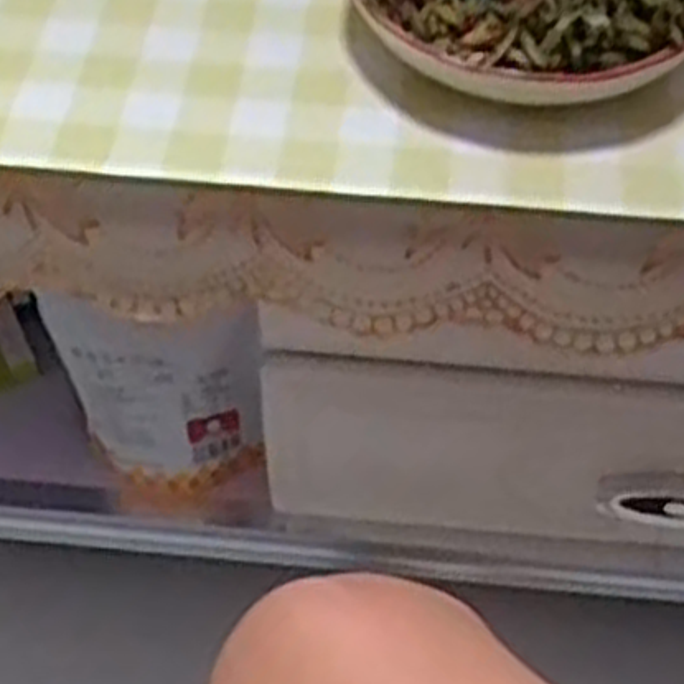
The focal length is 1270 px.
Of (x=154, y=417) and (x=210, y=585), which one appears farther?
(x=210, y=585)

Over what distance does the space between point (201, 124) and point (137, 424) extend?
0.967 feet

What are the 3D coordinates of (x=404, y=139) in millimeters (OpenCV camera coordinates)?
(33, -105, 664)

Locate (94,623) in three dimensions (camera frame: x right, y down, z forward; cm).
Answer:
(-20.5, 23.4, 104.3)

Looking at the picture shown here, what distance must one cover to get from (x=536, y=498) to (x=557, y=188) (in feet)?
0.928

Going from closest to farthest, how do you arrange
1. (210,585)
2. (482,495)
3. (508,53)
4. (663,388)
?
(508,53)
(663,388)
(482,495)
(210,585)

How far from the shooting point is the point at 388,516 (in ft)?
2.991

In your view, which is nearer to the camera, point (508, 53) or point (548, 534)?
point (508, 53)

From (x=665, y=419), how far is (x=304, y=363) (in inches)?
8.98

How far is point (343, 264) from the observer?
0.681m

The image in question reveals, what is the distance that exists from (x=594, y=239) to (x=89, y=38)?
305 mm

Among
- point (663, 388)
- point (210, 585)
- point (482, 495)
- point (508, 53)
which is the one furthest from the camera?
point (210, 585)

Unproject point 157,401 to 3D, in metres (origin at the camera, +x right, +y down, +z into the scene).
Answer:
(-0.129, 0.042, 0.886)

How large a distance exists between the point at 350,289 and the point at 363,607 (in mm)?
224

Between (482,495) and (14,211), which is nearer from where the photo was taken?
(14,211)

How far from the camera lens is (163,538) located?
1.008 meters

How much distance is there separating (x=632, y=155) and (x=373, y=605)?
0.286m

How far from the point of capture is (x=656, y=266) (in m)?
0.664

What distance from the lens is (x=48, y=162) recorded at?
0.662m

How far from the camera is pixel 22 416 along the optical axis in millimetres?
1041

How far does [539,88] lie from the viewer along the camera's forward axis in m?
0.679

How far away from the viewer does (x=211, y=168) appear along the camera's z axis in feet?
2.125

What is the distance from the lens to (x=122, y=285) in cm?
70.9
